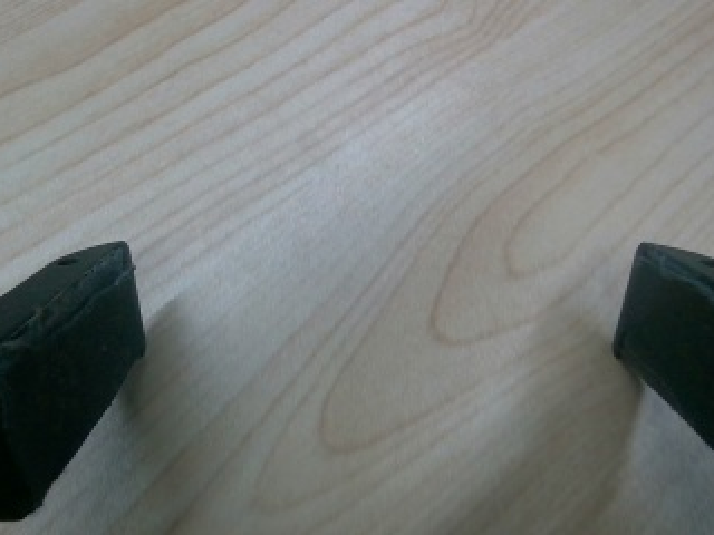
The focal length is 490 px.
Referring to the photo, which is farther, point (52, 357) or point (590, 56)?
point (590, 56)

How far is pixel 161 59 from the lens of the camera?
122 millimetres

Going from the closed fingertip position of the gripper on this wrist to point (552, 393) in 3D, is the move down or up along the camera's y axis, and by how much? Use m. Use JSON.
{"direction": "down", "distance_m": 0.022}

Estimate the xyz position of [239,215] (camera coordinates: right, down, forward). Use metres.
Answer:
(-0.026, -0.012, 0.106)

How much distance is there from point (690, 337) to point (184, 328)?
0.09 metres

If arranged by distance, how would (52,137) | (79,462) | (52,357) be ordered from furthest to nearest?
(52,137)
(79,462)
(52,357)

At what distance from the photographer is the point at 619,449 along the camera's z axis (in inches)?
3.59

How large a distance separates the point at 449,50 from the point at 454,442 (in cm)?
9.7

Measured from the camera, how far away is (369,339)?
97mm

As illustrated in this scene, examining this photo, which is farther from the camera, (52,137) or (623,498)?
(52,137)

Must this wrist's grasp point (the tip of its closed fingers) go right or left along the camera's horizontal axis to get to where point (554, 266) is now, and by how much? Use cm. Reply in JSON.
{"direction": "right", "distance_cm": 3.6}

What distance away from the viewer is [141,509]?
83 millimetres

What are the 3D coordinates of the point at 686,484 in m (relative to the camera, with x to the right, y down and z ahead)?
(0.060, 0.040, 0.089)

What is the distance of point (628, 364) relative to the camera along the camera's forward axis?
0.308ft

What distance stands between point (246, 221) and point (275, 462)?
50 mm

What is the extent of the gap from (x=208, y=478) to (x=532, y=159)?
0.319 ft

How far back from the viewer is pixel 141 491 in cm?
8.4

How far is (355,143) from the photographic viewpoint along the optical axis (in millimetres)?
115

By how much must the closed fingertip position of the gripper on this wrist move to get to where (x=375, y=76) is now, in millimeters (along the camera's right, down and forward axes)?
(-1, -50, 11)

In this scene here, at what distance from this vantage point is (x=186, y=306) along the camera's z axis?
0.321 feet

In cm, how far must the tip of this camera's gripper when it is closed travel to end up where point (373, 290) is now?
1.2

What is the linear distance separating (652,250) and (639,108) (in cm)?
5.9

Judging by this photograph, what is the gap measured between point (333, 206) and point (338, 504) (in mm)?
60

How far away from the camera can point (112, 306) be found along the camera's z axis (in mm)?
75

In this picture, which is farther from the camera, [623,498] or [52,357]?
[623,498]

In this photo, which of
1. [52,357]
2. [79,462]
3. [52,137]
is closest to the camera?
[52,357]

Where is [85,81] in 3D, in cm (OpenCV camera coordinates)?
(-6.8, -4.7, 11.8)
